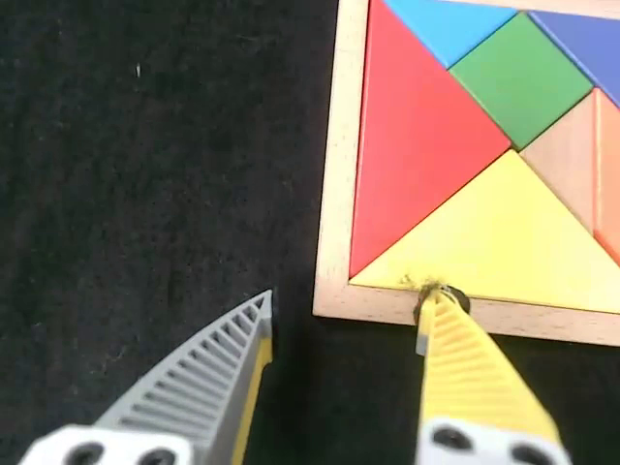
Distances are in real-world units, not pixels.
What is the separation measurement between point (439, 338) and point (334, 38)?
0.103m

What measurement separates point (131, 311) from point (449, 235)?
10.2 centimetres

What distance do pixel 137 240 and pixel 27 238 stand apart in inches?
1.33

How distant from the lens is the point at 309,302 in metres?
0.138

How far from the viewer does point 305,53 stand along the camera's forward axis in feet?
0.485

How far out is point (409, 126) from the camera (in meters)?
0.143

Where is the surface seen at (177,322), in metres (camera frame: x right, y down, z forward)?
(-0.038, 0.029, 0.136)

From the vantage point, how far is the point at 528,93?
0.471ft

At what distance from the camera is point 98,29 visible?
0.147 m

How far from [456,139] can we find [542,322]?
0.204 ft

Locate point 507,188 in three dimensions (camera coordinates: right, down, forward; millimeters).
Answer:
(66, -12, 140)

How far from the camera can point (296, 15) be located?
14.9 cm

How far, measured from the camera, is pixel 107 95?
0.145 m

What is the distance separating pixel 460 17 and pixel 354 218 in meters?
0.077

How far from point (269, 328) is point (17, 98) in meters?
0.113

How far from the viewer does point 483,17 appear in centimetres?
14.8

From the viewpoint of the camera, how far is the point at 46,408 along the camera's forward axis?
0.132 m

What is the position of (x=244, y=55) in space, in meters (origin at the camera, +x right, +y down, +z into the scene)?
(-0.018, -0.057, 0.147)
